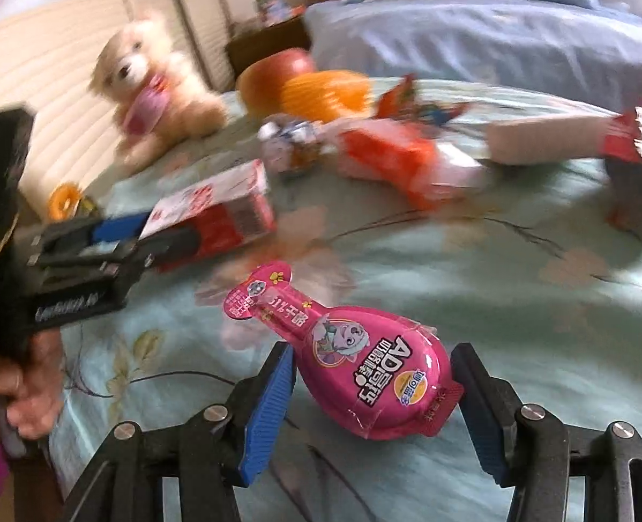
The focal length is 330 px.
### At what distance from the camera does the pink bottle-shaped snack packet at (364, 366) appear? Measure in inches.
The camera's distance to the pink bottle-shaped snack packet at (364, 366) comes out to 4.0 in.

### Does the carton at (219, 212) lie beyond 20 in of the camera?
no

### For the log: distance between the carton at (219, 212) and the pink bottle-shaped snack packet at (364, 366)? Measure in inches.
The carton at (219, 212) and the pink bottle-shaped snack packet at (364, 366) sit about 4.9 in from each other.

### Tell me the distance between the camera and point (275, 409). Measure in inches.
The picture puts point (275, 409) at a depth of 3.6 in.

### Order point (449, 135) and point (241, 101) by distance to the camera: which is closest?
Of point (241, 101) and point (449, 135), the one nearer the lens is point (449, 135).

